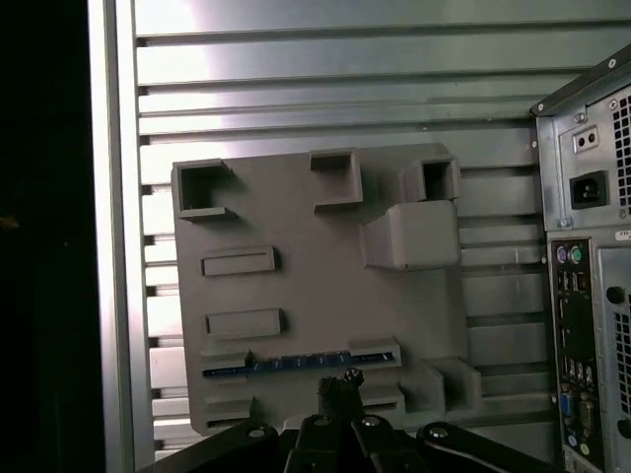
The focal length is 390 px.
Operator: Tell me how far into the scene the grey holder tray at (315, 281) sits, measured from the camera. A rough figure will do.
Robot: 30 centimeters
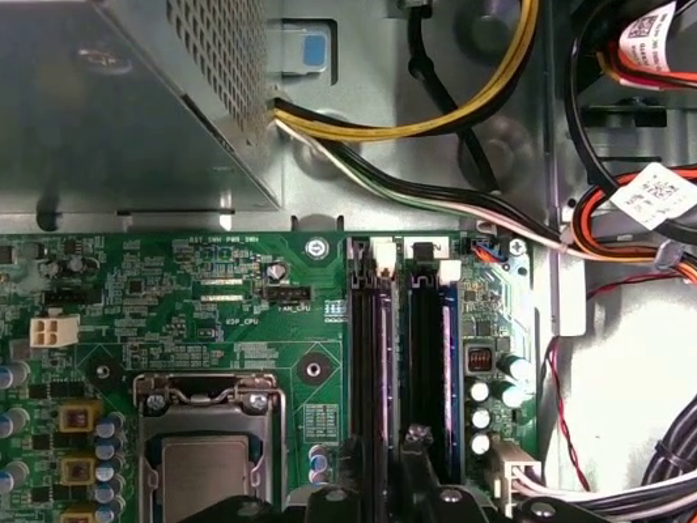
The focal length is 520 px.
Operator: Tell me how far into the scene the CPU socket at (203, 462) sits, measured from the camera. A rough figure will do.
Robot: 18 centimeters
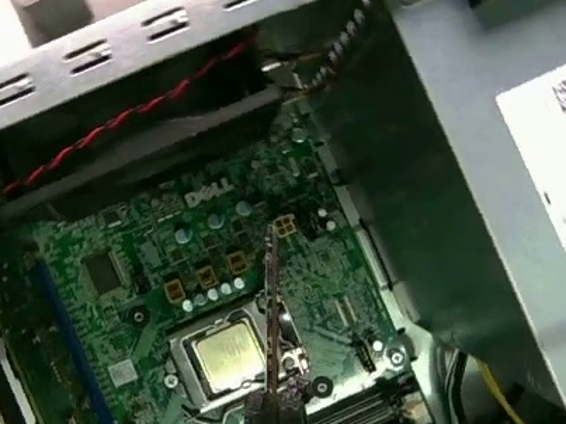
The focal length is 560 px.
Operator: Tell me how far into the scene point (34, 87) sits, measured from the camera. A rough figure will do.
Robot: 14 centimeters
